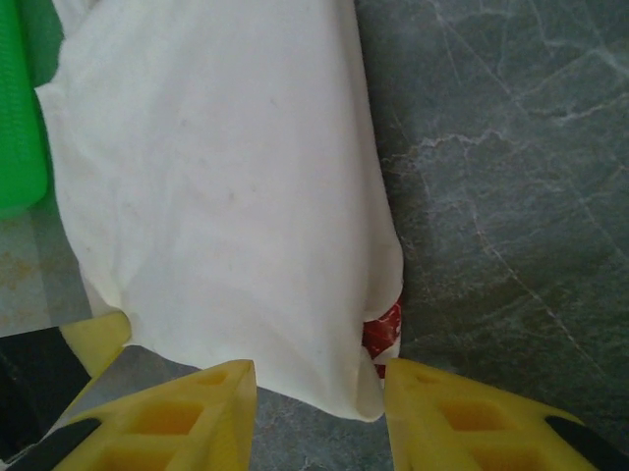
Question: Does the hand have to go higher or lower in its camera image to point at the white cloth @ (223, 206)? Tell me briefly.
Answer: Shift up.

Question: The white cloth @ (223, 206): still ahead of the fingertips after they advance 1.5 inches in the direction they face?
Answer: Yep.

Question: which way to nudge the arm for the white cloth @ (223, 206), left or right
Tell me briefly.
Answer: The white cloth @ (223, 206)? left.

